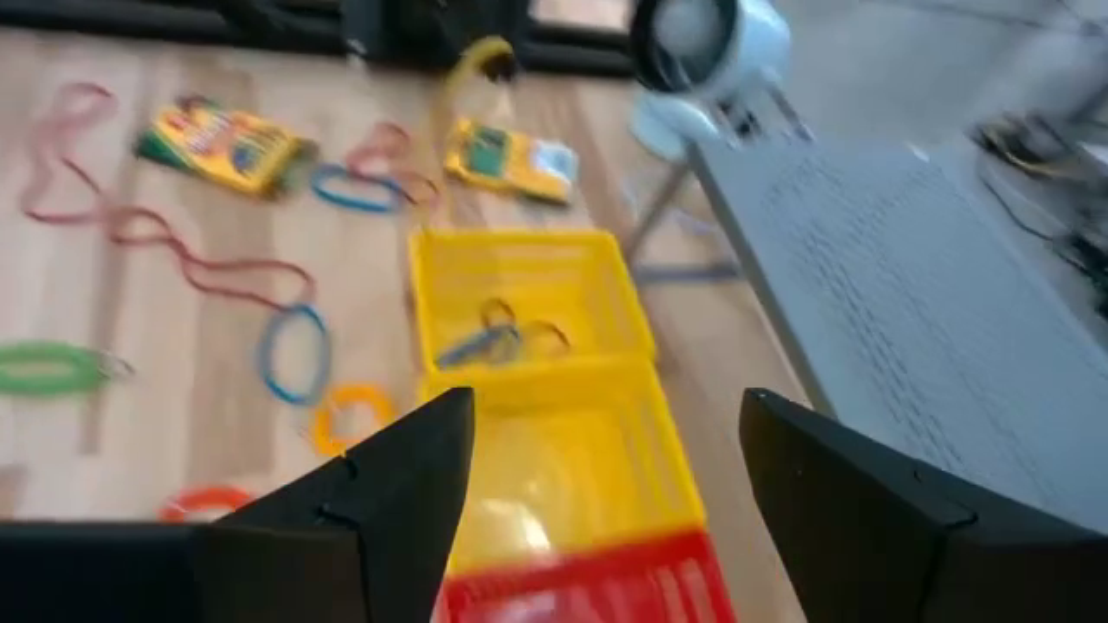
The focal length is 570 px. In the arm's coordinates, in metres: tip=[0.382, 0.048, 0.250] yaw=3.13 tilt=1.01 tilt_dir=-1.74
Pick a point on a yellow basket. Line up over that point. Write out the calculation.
Yellow basket: at (582, 485)
Where the gripper would land: (467, 596)
Error right in the image ≈ 0.076 m
Error up in the image ≈ 0.079 m
Image right, in the arm's axes = (cos(yaw), sin(yaw)) = (cos(3.13), sin(3.13)) = (-1.000, 0.012)
Image up, in the arm's axes = (-sin(yaw), cos(yaw)) = (-0.012, -1.000)
Move = error right × image right + error up × image up = 0.076 × (-1.000, 0.012) + 0.079 × (-0.012, -1.000) = (-0.077, -0.078) m
Target = tip + move = (0.382, 0.048) + (-0.077, -0.078) = (0.305, -0.030) m
Distance to move = √((-0.077)² + (-0.078)²) = 0.110 m
Lined up already (within 0.02 m)? 0.110 ≥ 0.02, so no
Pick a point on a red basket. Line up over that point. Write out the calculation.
Red basket: at (648, 594)
Where the gripper would land: (467, 596)
Error right in the image ≈ 0.117 m
Error up in the image ≈ 0.014 m
Image right, in the arm's axes = (cos(yaw), sin(yaw)) = (cos(3.13), sin(3.13)) = (-1.000, 0.012)
Image up, in the arm's axes = (-sin(yaw), cos(yaw)) = (-0.012, -1.000)
Move = error right × image right + error up × image up = 0.117 × (-1.000, 0.012) + 0.014 × (-0.012, -1.000) = (-0.117, -0.013) m
Target = tip + move = (0.382, 0.048) + (-0.117, -0.013) = (0.265, 0.035) m
Distance to move = √((-0.117)² + (-0.013)²) = 0.118 m
Lined up already (within 0.02 m)? 0.118 ≥ 0.02, so no
